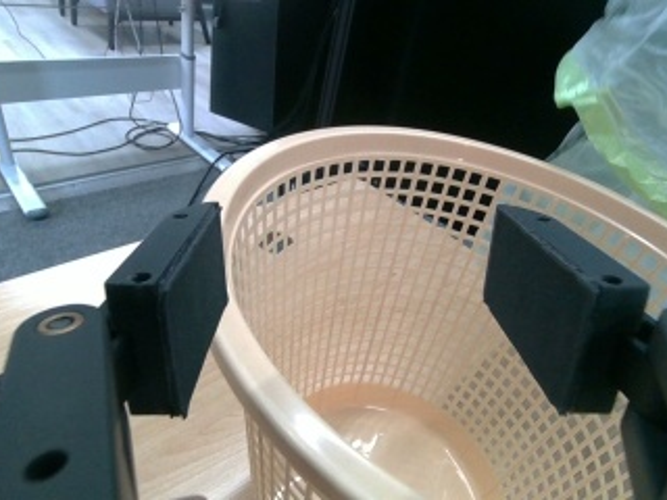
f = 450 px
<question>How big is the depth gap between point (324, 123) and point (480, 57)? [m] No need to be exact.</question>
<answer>Approx. 0.4 meters</answer>
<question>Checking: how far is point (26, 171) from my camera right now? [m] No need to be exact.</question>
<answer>Approx. 1.7 meters</answer>
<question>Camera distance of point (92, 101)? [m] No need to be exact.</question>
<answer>Approx. 2.3 meters</answer>
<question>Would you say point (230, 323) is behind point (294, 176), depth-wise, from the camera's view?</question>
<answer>No</answer>
